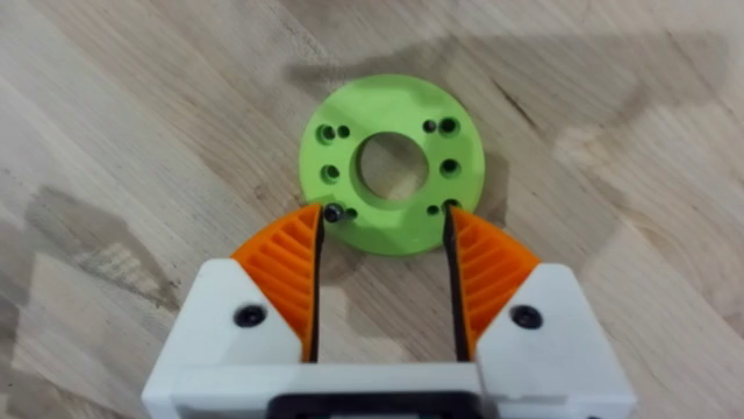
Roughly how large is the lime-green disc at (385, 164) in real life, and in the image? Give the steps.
Physical size ≈ 9.2 cm
Opposite edges: (300, 164), (484, 164)
Apparent size = 484 - 300 = 184 px
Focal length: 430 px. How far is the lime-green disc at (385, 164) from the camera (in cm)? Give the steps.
Distance = focal length * physical size / apparent size = 430 * 9.2 / 184 = 21.5 cm
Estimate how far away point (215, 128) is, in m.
0.227
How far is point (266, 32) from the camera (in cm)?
21.1
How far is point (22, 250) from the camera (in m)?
0.264
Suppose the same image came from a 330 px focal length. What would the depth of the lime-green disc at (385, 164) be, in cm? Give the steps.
Distance = focal length * physical size / apparent size = 330 * 9.2 / 184 = 16.5 cm
